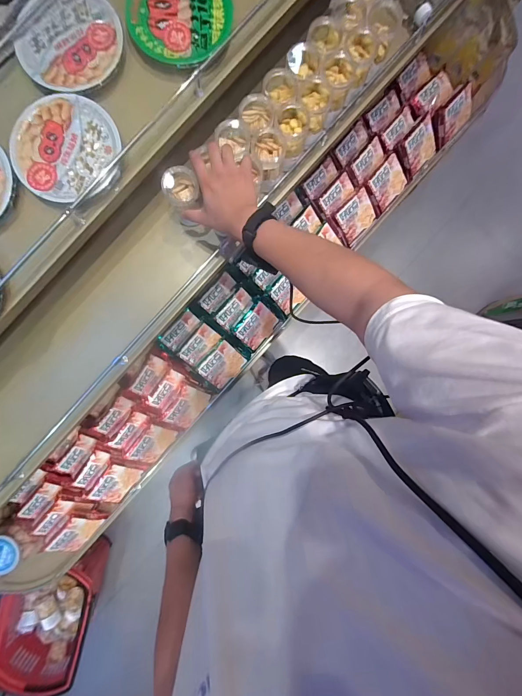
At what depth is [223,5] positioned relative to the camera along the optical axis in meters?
0.550

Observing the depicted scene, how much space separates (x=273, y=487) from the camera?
0.353m

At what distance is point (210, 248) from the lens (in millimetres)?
708

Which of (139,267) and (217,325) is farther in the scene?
(217,325)

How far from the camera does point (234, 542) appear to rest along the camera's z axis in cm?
32.4

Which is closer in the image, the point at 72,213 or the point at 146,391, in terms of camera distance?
the point at 72,213

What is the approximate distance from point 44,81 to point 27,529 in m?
1.048

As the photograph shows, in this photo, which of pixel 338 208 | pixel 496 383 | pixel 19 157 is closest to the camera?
pixel 496 383

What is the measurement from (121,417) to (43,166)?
2.032ft

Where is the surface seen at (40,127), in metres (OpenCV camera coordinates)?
(-0.374, -0.373, 0.538)

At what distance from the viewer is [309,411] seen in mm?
449

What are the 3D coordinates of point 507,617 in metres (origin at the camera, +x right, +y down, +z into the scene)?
(0.112, 0.122, 0.144)

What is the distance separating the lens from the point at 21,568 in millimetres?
878

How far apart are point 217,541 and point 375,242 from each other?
2.267 m

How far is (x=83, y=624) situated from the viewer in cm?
121.3

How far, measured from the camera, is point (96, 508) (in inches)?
37.45

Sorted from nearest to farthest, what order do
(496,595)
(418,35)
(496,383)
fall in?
1. (496,595)
2. (496,383)
3. (418,35)

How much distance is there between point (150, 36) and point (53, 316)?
566mm

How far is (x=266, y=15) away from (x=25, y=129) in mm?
476

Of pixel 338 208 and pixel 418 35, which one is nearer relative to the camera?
pixel 418 35

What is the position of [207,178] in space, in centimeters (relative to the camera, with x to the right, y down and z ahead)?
(-8.9, -28.3, 53.1)

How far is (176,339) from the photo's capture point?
3.043 feet

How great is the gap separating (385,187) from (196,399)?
846 millimetres
